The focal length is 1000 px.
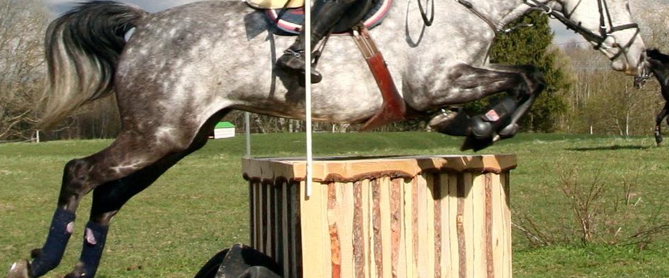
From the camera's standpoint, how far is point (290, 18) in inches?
192

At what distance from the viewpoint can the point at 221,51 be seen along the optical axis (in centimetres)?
493

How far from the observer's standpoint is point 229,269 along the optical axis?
16.7ft

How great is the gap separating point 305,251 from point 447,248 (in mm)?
865

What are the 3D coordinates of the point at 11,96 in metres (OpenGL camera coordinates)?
(-16.81, 2.21, -51.30)

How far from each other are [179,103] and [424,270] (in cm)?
148

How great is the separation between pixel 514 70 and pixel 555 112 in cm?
4031

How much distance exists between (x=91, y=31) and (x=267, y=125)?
41.2m

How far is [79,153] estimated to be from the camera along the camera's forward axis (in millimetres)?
30917

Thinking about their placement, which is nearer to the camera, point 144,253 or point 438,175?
point 438,175

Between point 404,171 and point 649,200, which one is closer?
point 404,171

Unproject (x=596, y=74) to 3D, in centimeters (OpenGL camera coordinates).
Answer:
(1571, 387, -6008)

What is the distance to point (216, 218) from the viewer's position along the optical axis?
13044 millimetres

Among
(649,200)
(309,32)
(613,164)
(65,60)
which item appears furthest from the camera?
(613,164)

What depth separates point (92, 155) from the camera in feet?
16.8

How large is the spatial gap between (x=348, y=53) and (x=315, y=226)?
89 centimetres

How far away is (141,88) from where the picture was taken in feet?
16.5

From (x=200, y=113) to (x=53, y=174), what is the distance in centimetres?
1767

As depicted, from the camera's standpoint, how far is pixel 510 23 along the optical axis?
18.0ft

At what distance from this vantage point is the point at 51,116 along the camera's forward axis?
18.5 ft

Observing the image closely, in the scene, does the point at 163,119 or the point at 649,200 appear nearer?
the point at 163,119

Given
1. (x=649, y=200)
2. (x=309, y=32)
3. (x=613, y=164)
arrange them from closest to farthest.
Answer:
(x=309, y=32)
(x=649, y=200)
(x=613, y=164)

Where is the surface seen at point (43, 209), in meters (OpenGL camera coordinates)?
(-4.32, -1.04, -14.73)
